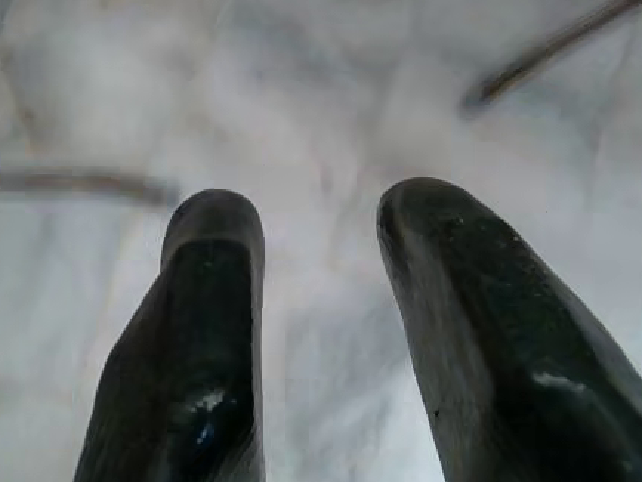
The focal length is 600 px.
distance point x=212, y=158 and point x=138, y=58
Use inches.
8.2 inches
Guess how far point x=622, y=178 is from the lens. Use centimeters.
82.8 centimeters
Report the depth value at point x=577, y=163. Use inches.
32.6 inches
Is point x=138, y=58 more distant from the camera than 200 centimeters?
No
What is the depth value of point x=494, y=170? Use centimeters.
81.3 centimeters
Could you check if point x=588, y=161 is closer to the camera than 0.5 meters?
No
